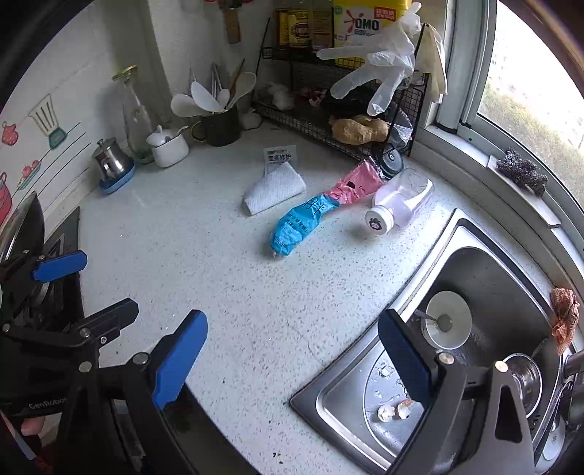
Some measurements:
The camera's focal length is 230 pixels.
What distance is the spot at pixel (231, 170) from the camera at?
Roughly 40.2 centimeters from the viewpoint.
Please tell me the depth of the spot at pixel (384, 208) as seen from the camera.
Somewhere near 26.9 centimeters.
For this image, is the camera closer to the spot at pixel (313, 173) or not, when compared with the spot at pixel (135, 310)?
nope
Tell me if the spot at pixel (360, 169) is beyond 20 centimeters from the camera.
yep
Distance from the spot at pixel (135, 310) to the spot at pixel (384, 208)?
I'd say 28.5 centimeters.
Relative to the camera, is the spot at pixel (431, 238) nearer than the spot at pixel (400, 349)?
nope
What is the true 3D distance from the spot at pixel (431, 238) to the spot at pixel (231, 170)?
Straight line: 37.3 centimeters.
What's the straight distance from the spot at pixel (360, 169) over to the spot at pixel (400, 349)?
Roughly 29.4 centimeters.
